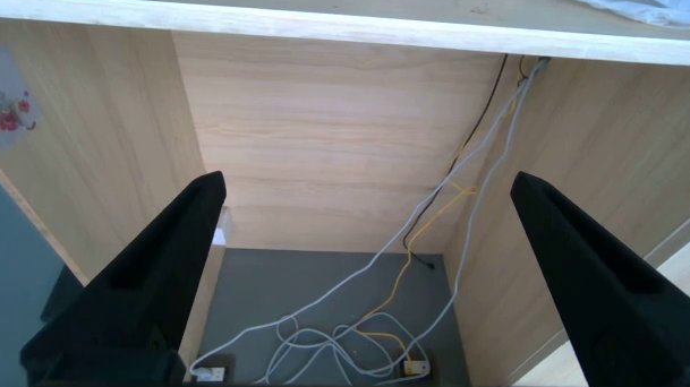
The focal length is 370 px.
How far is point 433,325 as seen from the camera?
1128mm

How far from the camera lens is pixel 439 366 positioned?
3.494 feet

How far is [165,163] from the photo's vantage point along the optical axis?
0.74 meters

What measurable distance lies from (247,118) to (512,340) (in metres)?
0.79

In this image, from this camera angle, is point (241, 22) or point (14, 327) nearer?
point (241, 22)

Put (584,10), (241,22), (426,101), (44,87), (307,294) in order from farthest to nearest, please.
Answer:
(307,294), (426,101), (44,87), (584,10), (241,22)

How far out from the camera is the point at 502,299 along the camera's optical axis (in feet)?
2.96

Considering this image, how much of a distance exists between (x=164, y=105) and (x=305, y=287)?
683mm

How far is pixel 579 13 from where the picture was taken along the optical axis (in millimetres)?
289

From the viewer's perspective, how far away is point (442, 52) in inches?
31.47

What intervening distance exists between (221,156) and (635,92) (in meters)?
0.84

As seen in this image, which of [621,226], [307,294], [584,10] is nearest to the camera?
[584,10]

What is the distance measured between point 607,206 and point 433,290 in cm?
67.3

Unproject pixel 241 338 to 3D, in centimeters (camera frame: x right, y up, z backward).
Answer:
(-28.9, -41.5, -107.0)

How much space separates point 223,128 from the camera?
0.90 m

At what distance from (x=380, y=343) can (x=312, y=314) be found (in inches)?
8.47

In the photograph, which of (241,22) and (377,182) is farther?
(377,182)

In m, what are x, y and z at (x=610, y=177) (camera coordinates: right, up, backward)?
(0.422, 0.026, -0.602)

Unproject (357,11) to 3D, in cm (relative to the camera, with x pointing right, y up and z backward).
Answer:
(0.9, 11.9, -25.3)

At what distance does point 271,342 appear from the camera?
1070 mm

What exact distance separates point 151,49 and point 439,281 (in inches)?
39.39

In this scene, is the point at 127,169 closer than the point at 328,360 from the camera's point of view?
Yes

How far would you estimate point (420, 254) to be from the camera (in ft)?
4.18
